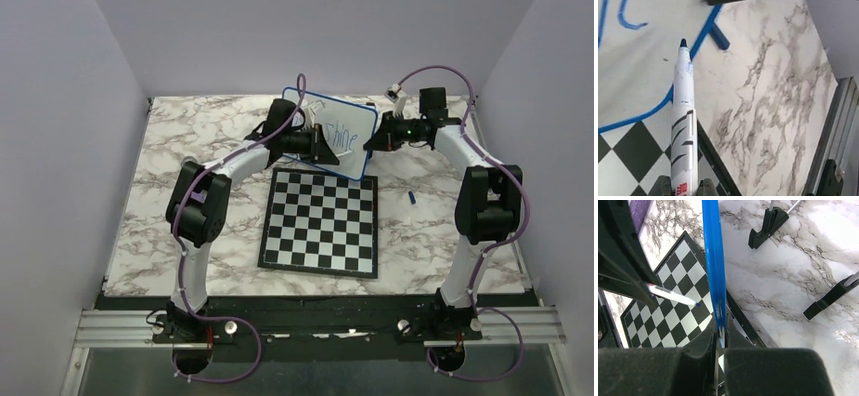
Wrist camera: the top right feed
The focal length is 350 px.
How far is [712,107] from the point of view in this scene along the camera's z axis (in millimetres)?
372

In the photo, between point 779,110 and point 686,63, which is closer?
point 686,63

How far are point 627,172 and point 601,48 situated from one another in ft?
0.39

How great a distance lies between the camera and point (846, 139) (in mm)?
696

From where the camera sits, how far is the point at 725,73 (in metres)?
0.40

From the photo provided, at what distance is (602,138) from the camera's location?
0.766 ft

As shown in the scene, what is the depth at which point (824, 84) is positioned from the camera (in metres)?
0.64

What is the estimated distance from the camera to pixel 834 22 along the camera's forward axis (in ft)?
2.19

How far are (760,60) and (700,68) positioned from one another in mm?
125

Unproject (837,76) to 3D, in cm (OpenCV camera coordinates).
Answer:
(22.6, -4.2, 75.8)

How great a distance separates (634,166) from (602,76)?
10.2cm

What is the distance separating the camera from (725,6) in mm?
413

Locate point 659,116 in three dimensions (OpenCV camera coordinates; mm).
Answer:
(-56, 15, 280)

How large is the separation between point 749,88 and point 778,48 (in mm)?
102

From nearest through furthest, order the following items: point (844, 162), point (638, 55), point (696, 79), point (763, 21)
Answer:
point (638, 55) < point (696, 79) < point (763, 21) < point (844, 162)

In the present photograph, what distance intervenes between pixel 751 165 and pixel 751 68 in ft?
0.39

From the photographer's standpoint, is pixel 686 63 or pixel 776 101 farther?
pixel 776 101

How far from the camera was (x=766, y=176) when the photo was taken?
0.45 metres

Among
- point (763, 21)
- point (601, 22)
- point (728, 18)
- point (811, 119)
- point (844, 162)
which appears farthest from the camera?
point (844, 162)

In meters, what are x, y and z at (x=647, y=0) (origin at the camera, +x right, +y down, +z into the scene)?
(-0.034, -0.040, 0.147)

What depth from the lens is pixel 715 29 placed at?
377mm

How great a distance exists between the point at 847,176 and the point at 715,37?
1.447 ft

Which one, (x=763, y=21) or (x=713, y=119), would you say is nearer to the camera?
(x=713, y=119)
